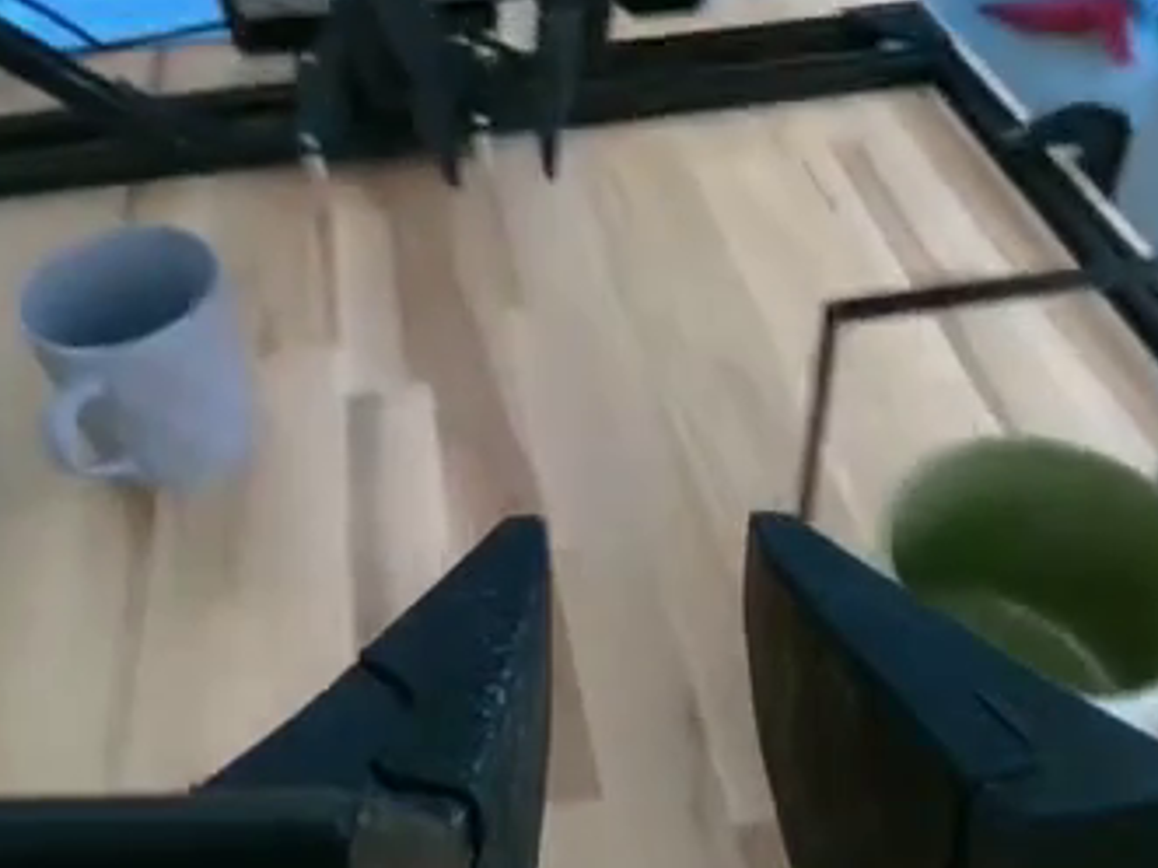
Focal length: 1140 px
Q1. Is the blue-grey mug near <124, 302> too wide for the jaws at an opening of 5 cm?
A1. yes

Q2. left or right: which way must the blue-grey mug near <124, 302> shift to be centred horizontally in the frame?
A2. right

